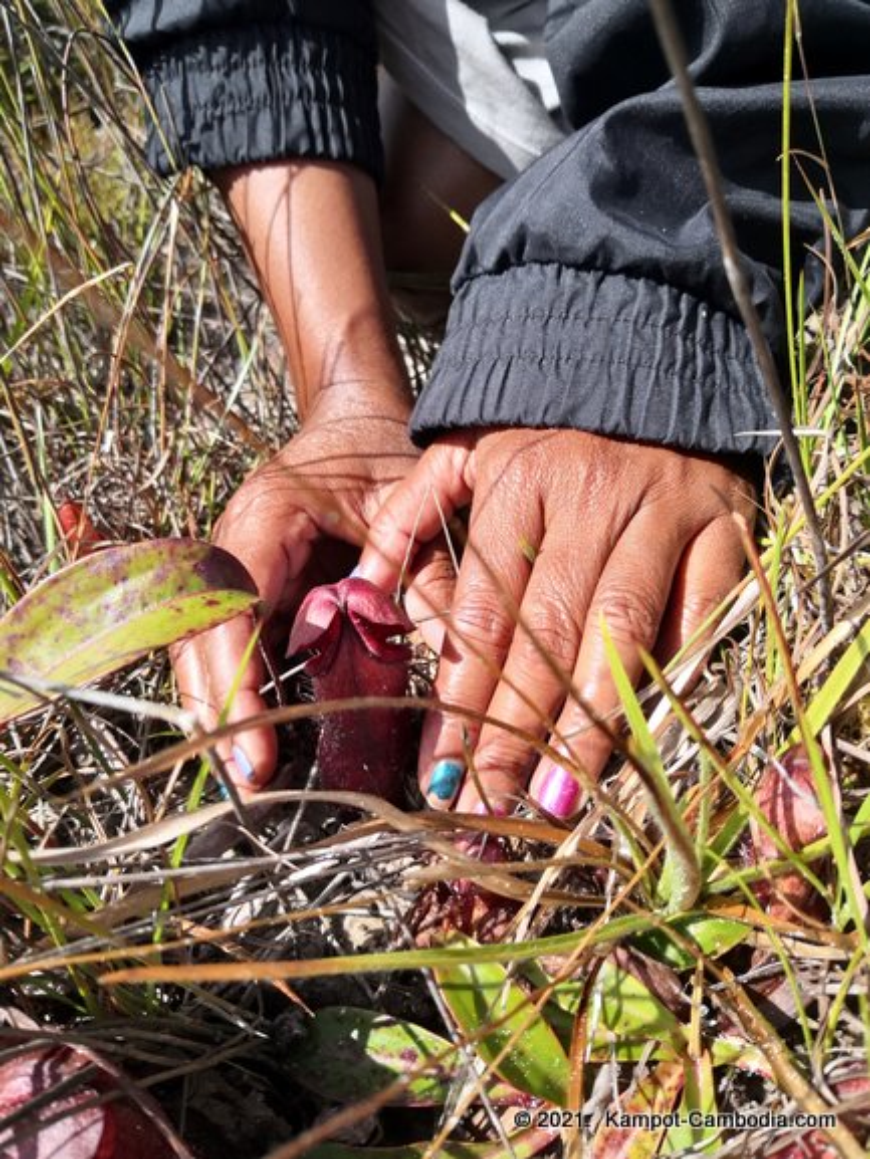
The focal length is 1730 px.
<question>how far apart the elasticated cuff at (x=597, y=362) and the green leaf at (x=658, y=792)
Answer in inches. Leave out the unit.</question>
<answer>7.3</answer>
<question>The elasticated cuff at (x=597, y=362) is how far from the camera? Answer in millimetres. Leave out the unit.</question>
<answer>552</answer>
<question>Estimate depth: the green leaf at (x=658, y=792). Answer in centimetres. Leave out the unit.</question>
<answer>40.8</answer>
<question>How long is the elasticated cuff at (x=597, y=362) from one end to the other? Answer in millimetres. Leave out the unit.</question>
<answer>102</answer>
